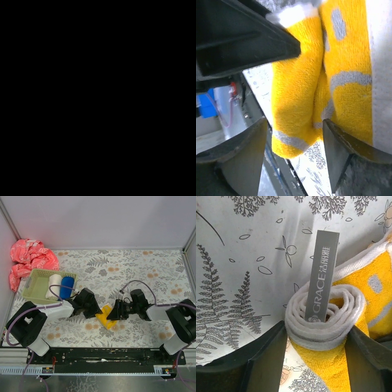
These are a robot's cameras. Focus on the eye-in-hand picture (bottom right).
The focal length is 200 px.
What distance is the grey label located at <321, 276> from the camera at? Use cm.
11.9 cm.
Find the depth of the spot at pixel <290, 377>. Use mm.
191 mm.
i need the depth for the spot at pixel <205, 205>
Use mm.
97 mm.
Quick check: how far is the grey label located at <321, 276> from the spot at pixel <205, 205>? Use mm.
68 mm.
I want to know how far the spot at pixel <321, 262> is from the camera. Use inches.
4.6 in.
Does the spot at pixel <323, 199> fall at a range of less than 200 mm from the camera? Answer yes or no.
Yes.
